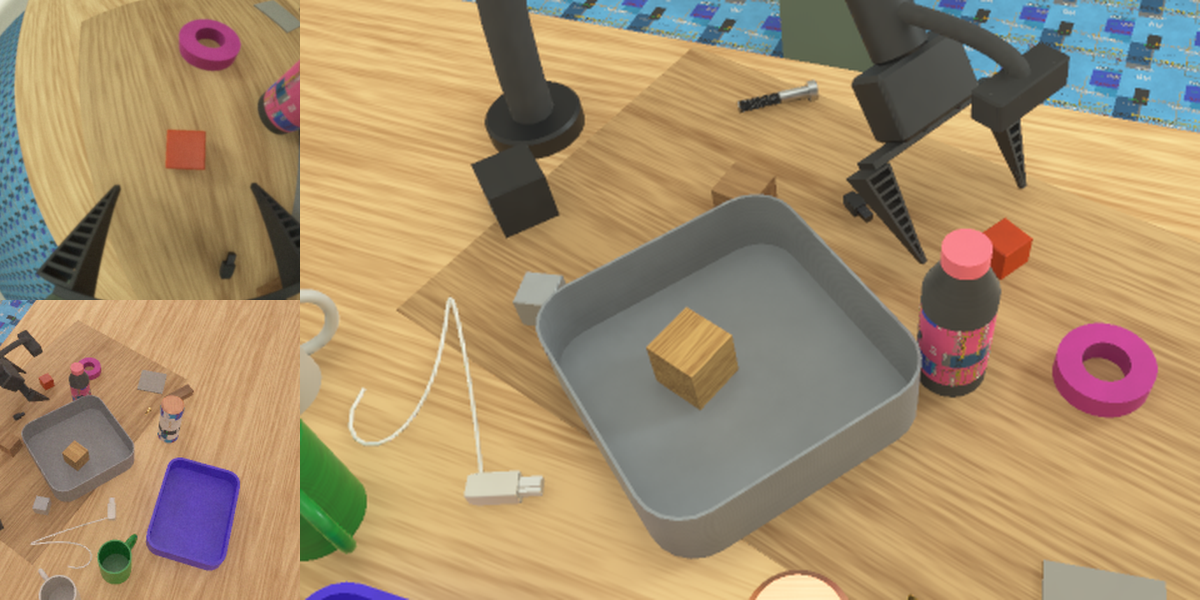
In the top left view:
the tile @ (279, 15) lateral offset from jaws (millimetres): right: 159
the cube @ (185, 149) along-axis offset from the fingertips (millimetres): 10
the roll of tape L/R of the fingertips: right
wrist-cam gripper alignment to the cube @ (185, 149) (millimetres): left: 2; up: 28
TCP advance needed to reach the tile @ (279, 15) (millimetres): 153
gripper-frame up/down to the roll of tape (millimetres): up: 99
the roll of tape distance from viewpoint (millimetres): 132
